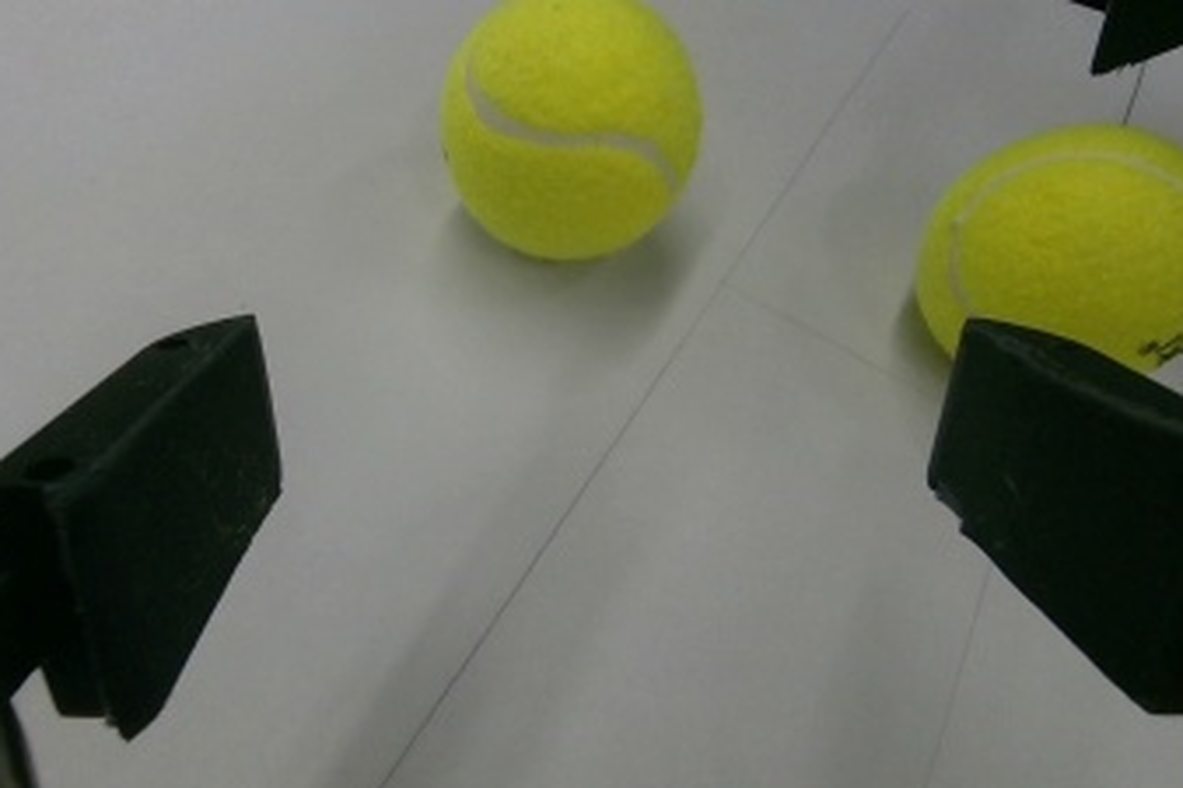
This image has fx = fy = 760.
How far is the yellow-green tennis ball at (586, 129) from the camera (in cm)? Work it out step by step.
True size ≈ 6.1 cm
Opposite edges: (442, 129), (698, 129)
Size in the image = 698 − 442 = 256 px
Distance from the camera = focal length × true size ÷ size in the image = 760 × 6.1 ÷ 256 = 18.1 cm
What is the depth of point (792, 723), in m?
0.16
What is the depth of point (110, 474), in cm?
6.6
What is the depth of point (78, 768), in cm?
13.6
